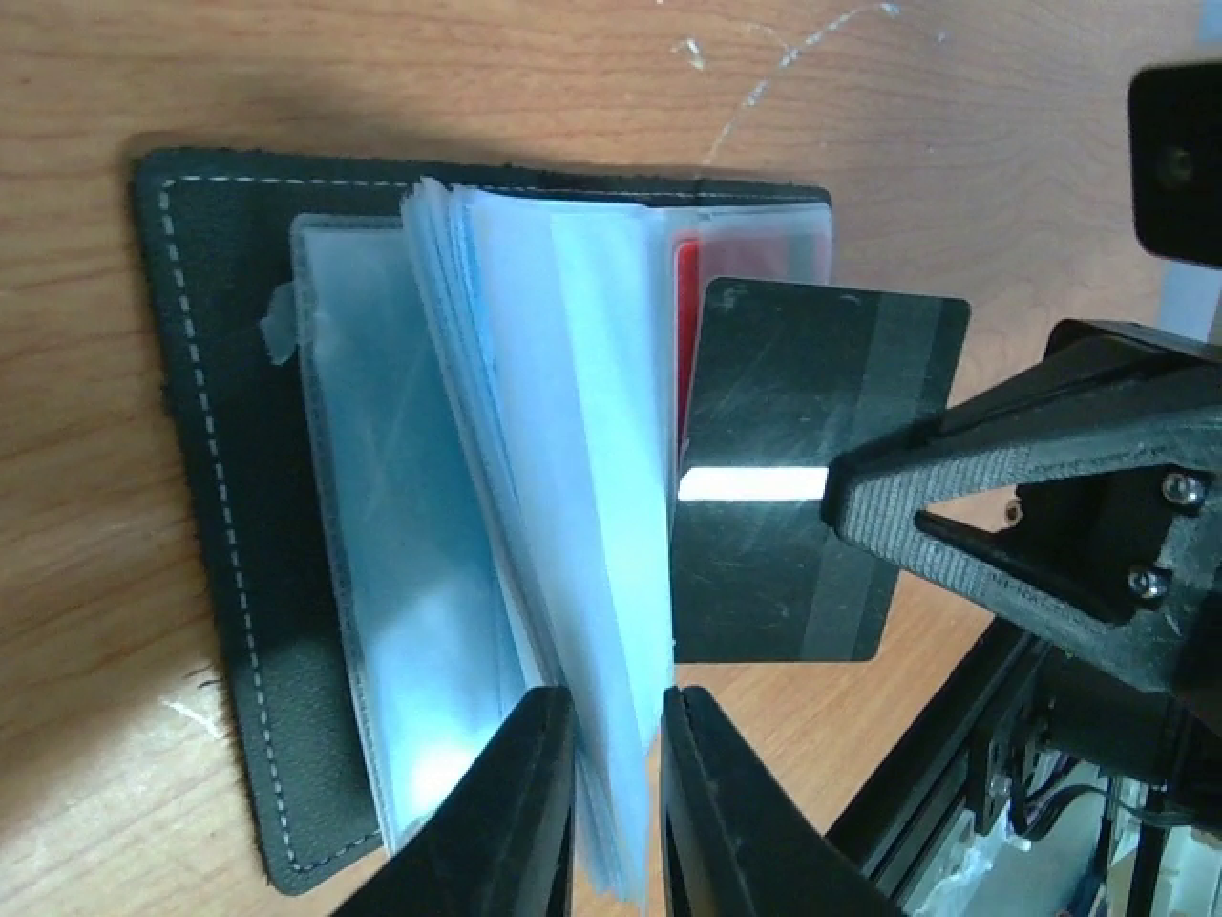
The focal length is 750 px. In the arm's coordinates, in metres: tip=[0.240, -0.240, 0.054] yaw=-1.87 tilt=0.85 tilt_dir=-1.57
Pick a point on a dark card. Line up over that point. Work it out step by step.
Dark card: pixel (808, 371)
Going straight down, the gripper lands at: (450, 648)
Gap right in the image: about 0.070 m
Gap up in the image: about 0.040 m
Image right, in the arm's axes = (cos(yaw), sin(yaw)) = (cos(-1.87), sin(-1.87)) = (-0.295, -0.956)
Image up, in the arm's axes = (-sin(yaw), cos(yaw)) = (0.956, -0.295)
Move = gap right * image right + gap up * image up = 0.070 * (-0.295, -0.956) + 0.040 * (0.956, -0.295) = (0.018, -0.079) m
New position = tip + move = (0.240, -0.240) + (0.018, -0.079) = (0.258, -0.319) m
Distance to move = sqrt(0.018^2 + (-0.079)^2) = 0.081 m
Already lined up (within 0.02 m)? 0.081 >= 0.02, so no
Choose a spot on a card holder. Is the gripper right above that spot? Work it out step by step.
Card holder: pixel (218, 211)
Going straight down, the gripper lands at: (450, 648)
Gap right in the image: about -0.027 m
Gap up in the image: about 0.066 m
Image right, in the arm's axes = (cos(yaw), sin(yaw)) = (cos(-1.87), sin(-1.87)) = (-0.295, -0.956)
Image up, in the arm's axes = (-sin(yaw), cos(yaw)) = (0.956, -0.295)
Move = gap right * image right + gap up * image up = -0.027 * (-0.295, -0.956) + 0.066 * (0.956, -0.295) = (0.071, 0.006) m
New position = tip + move = (0.240, -0.240) + (0.071, 0.006) = (0.311, -0.234) m
Distance to move = sqrt(0.071^2 + 0.006^2) = 0.071 m
Lined up (within 0.02 m)? 0.071 >= 0.02, so no
